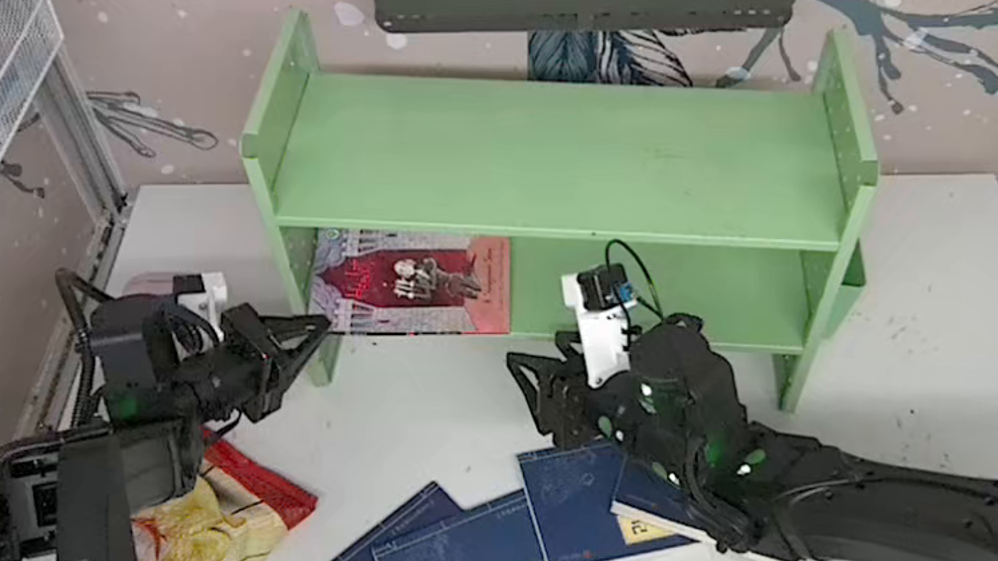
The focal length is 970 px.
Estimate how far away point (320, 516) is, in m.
0.944
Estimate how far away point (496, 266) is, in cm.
97.5
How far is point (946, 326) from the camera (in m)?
1.096
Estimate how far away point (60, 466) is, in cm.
52.2
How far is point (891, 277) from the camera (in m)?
1.134
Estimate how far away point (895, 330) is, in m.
1.085
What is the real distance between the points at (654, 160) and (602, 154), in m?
0.047
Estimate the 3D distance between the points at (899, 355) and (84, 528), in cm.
85.6
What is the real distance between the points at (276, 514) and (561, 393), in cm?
33.3
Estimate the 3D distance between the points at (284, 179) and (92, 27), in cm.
38.2
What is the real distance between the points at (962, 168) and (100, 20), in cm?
105.8
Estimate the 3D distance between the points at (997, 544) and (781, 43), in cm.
74.1
